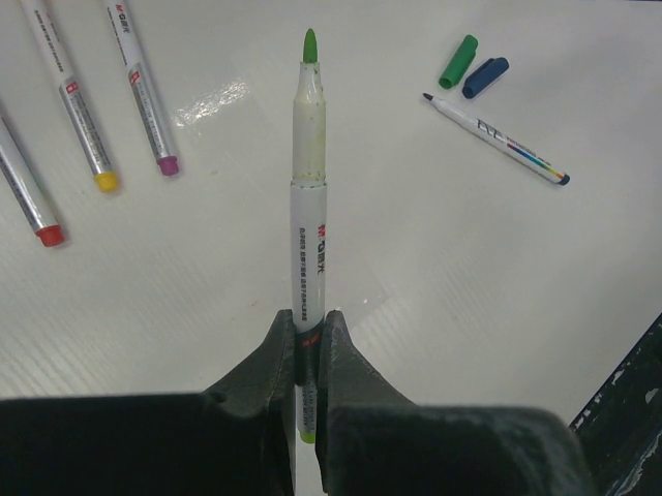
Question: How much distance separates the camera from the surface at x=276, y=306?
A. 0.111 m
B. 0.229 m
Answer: B

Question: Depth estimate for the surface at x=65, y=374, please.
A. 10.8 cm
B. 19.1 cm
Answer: B

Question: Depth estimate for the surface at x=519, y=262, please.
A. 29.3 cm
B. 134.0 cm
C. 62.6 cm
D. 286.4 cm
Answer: A

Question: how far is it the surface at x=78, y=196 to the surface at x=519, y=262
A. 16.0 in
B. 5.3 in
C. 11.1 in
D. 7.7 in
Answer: C

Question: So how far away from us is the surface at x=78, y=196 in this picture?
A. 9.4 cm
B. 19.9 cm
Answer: B

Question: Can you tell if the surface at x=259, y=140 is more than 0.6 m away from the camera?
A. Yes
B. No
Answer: B

